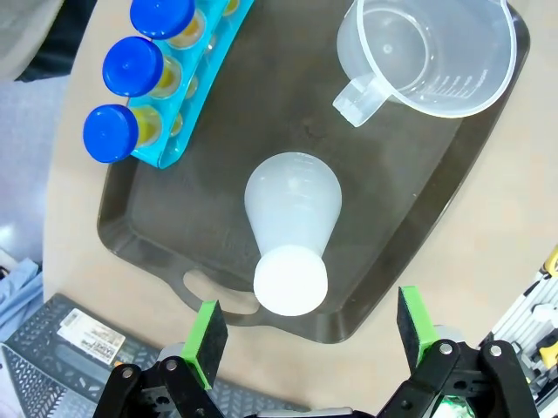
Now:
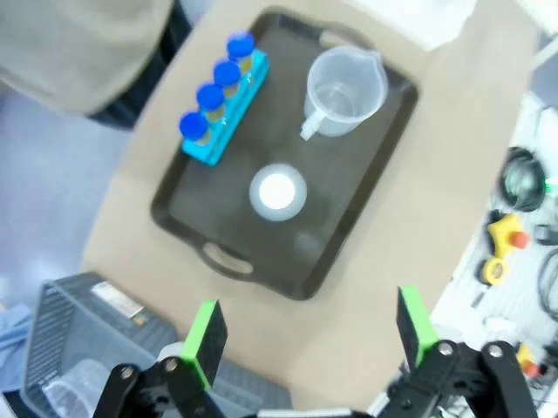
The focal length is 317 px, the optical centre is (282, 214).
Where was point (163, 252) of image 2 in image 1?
[134, 277]
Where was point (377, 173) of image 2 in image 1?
[460, 172]
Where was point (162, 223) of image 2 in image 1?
[120, 250]
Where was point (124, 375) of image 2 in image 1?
on the gripper
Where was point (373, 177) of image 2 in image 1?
[453, 176]
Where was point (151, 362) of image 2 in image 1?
hidden
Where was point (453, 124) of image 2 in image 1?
out of view
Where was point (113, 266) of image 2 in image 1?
[80, 290]
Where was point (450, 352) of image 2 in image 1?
on the gripper
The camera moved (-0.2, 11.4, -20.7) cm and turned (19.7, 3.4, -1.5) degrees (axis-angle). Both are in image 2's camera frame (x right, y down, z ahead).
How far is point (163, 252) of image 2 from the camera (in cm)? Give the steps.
In image 1: (134, 277)
Lens distortion: too large to triangulate
Estimated depth ≈ 49.2 cm
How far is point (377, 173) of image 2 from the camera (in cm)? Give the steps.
In image 1: (460, 172)
Lens distortion: too large to triangulate
Estimated depth ≈ 45.7 cm
